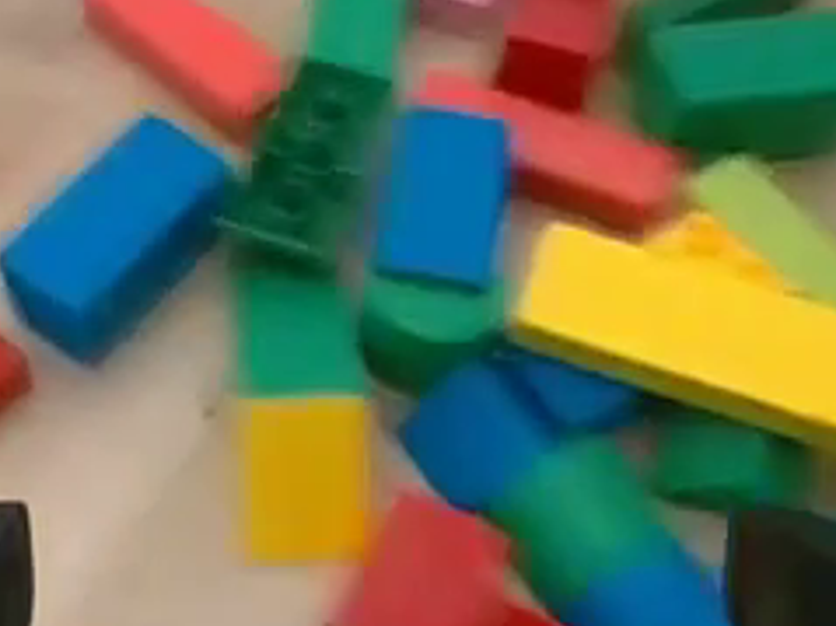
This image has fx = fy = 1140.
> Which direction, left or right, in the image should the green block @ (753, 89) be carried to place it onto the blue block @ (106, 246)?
left
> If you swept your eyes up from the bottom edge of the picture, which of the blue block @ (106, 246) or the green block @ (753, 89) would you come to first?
the blue block
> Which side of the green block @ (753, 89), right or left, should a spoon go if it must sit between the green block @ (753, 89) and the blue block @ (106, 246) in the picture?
left
